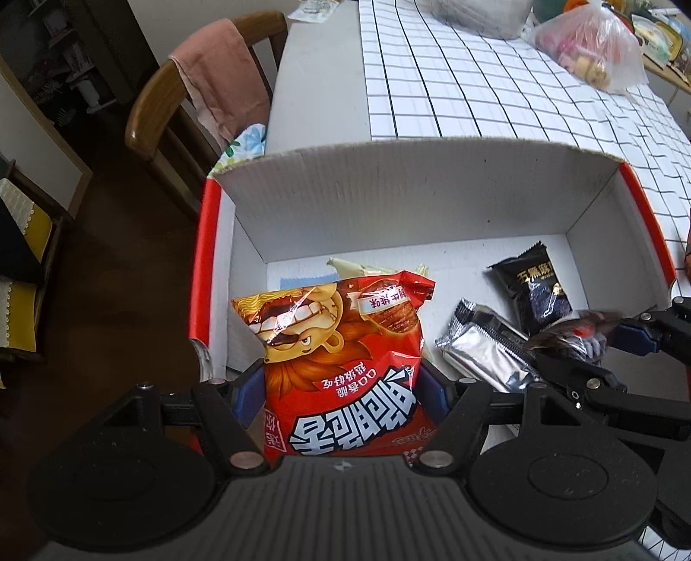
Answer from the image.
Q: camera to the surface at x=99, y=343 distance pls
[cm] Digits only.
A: 101.4
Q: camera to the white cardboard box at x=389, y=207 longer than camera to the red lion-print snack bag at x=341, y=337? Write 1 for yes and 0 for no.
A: 1
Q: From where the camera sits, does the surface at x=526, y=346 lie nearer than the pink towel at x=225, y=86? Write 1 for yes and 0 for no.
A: 1
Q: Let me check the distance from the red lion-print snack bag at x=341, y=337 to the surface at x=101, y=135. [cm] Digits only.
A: 252.1
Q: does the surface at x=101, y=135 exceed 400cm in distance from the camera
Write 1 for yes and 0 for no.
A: 0
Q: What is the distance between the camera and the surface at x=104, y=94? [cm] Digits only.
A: 173.1
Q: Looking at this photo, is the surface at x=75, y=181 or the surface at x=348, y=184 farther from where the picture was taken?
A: surface at x=75, y=181
